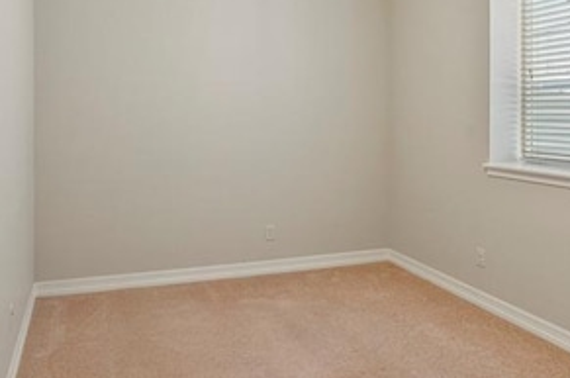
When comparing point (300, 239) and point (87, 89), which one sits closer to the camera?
point (87, 89)

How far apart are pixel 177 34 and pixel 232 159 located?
105 centimetres

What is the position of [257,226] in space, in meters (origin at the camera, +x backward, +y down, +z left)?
(-4.29, 0.27, 0.24)

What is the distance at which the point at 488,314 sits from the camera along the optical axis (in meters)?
3.59

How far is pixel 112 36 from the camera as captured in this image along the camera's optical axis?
3.65 metres

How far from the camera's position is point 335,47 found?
435 centimetres

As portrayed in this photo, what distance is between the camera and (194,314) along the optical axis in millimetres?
3480

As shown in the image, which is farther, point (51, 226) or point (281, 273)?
point (281, 273)

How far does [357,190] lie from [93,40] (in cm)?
246

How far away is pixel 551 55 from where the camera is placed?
3.30m

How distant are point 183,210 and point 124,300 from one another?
30.2 inches

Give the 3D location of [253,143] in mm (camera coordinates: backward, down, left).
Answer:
(-4186, -377, 265)

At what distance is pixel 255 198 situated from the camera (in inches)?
167

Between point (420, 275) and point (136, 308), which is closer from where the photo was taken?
point (136, 308)

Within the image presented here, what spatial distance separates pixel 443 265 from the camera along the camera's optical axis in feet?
13.3

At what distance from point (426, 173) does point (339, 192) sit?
0.74 meters

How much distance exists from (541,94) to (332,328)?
196 cm

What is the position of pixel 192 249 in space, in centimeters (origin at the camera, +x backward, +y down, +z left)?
(-411, 44, 72)

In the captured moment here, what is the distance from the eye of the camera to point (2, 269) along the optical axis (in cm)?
229

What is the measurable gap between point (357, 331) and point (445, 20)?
2274 millimetres

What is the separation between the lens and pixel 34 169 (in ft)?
11.7
